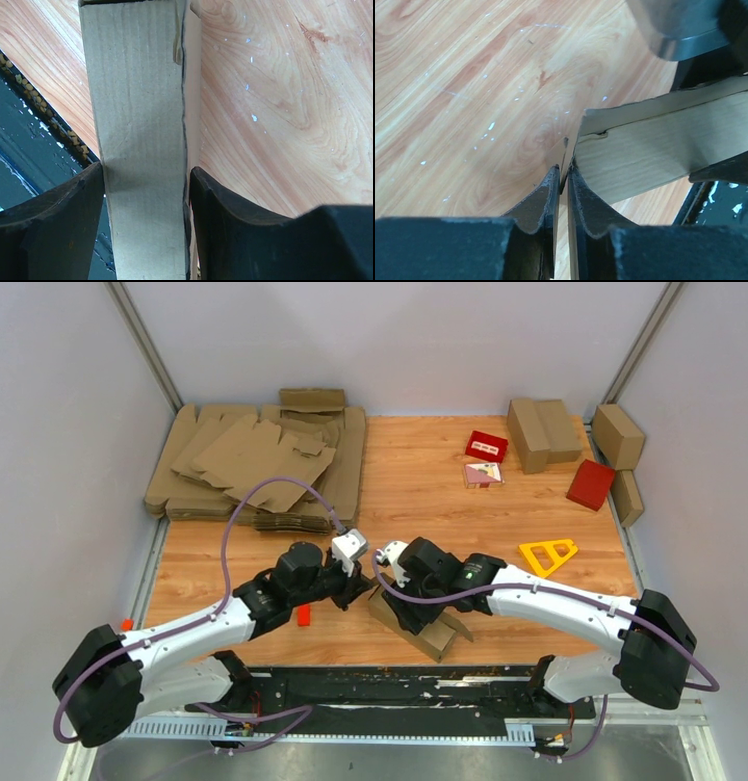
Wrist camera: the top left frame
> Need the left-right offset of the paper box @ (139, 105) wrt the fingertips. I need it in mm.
left by 2 millimeters
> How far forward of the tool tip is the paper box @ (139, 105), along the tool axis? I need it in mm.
6 millimeters
